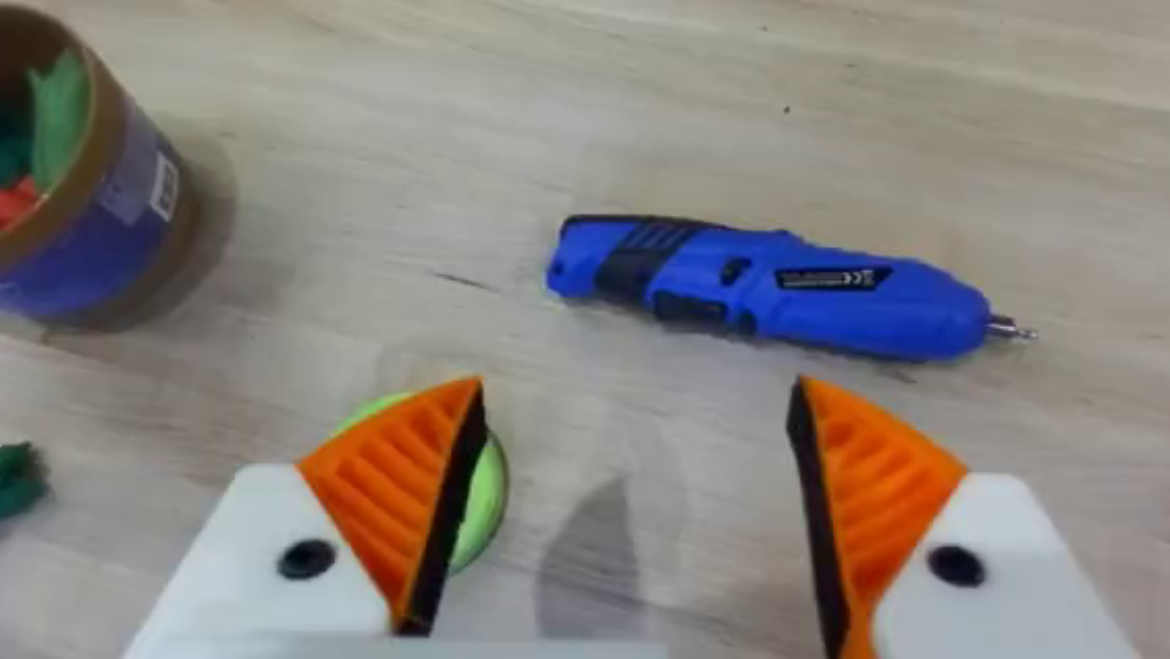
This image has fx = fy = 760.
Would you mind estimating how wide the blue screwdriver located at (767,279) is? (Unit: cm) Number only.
5.0
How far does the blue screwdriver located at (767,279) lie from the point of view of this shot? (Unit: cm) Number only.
34.9
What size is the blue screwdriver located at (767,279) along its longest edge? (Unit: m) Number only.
0.224
